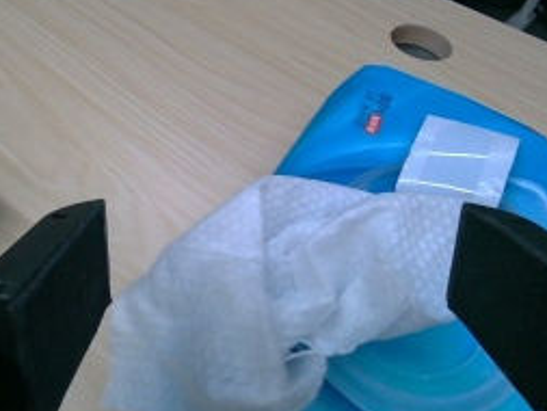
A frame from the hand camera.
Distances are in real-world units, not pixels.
**How far is point 124,139 from point 349,40? Roughly is fine.**
Roughly 20 cm

**How far is point 532,351 from point 76,128? Roughly is fine.**
Roughly 26 cm

**How far is point 212,59 from point 50,156? Roughly is fine.**
Roughly 14 cm

